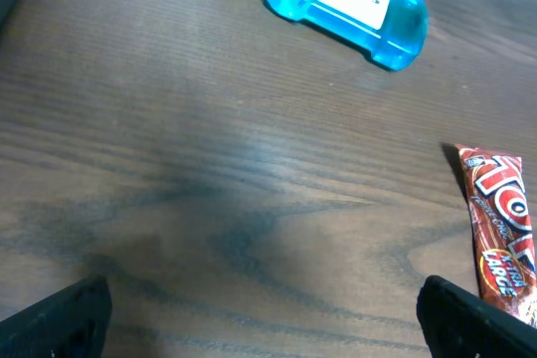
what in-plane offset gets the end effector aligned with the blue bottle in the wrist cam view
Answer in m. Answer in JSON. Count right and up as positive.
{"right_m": 0.093, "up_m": 0.071}

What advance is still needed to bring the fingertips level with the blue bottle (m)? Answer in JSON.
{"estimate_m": 0.207}

